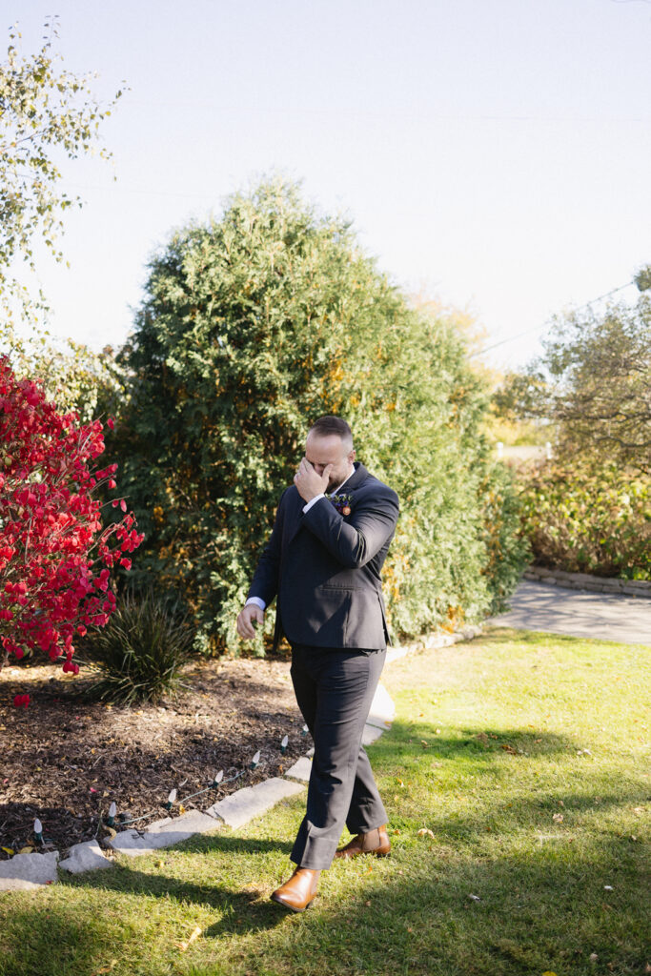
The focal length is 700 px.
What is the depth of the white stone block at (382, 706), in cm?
535.5
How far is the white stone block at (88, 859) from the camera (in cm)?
310.4
